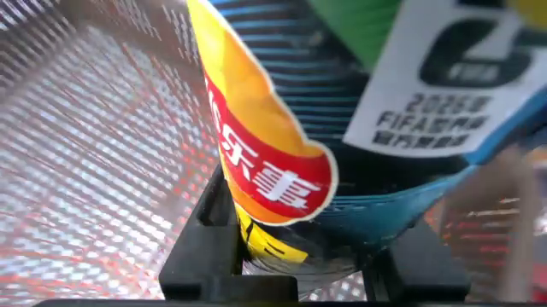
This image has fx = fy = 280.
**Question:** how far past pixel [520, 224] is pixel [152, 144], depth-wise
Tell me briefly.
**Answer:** Around 0.105 m deeper.

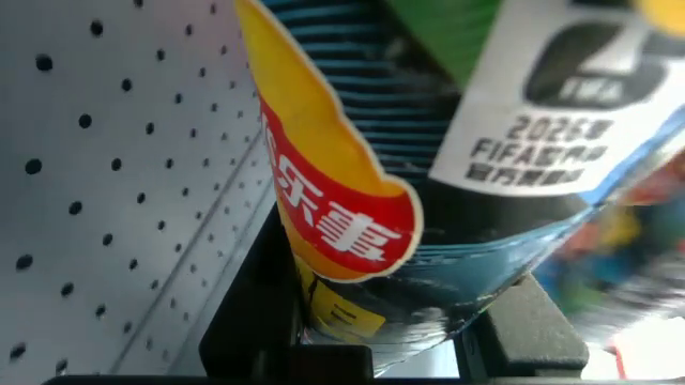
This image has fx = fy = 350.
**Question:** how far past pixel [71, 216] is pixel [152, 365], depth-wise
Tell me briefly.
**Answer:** Around 0.073 m deeper.

